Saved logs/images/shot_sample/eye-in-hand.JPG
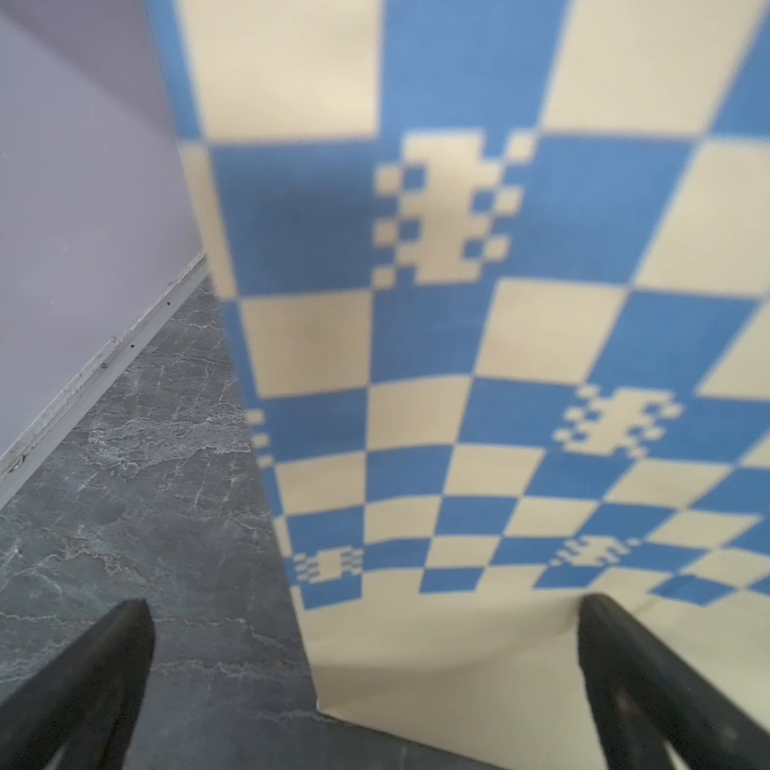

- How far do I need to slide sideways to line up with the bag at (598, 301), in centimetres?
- right: 2.6 centimetres
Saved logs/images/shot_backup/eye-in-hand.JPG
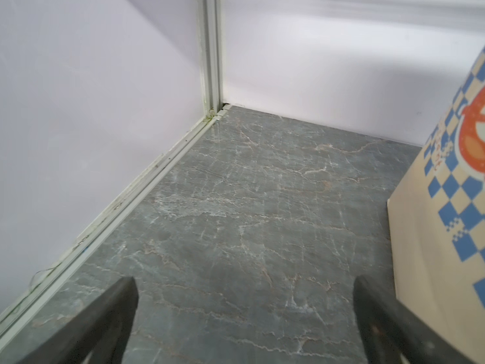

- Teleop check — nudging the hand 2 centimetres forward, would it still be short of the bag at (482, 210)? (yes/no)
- yes
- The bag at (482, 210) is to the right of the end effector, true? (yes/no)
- yes
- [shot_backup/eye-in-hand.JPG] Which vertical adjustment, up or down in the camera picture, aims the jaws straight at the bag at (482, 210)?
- up
